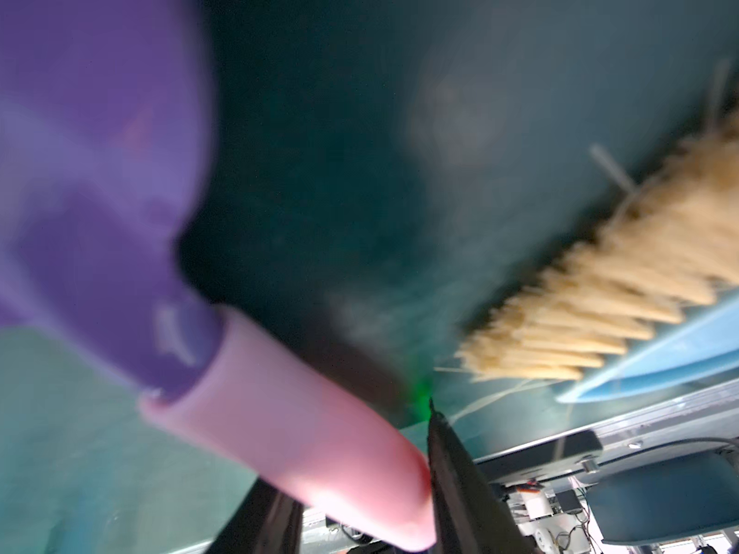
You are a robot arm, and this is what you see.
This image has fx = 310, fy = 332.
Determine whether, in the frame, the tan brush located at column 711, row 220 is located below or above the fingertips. above
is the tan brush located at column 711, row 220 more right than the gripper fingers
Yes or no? yes
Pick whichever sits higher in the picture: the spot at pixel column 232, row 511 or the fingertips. the fingertips
